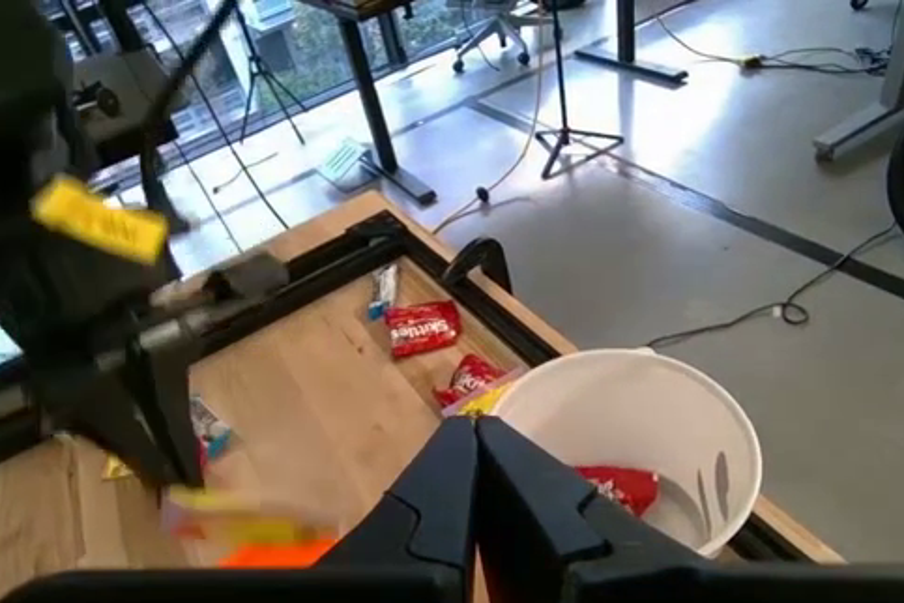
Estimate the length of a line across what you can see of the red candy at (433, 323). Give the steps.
Actual size ≈ 6.9 cm
Edge pixels: (391, 333), (459, 318)
Apparent size = sqrt((459 - 391)^2 + (333 - 318)^2) = 70 px
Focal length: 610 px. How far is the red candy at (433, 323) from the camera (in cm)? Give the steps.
Depth = focal length * actual size / apparent size = 610 * 6.9 / 70 = 60.1 cm
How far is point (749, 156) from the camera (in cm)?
225.8
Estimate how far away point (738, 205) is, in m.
2.06
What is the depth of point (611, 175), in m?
2.39
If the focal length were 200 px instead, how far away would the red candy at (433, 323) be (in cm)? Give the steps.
Depth = focal length * actual size / apparent size = 200 * 6.9 / 70 = 19.7 cm
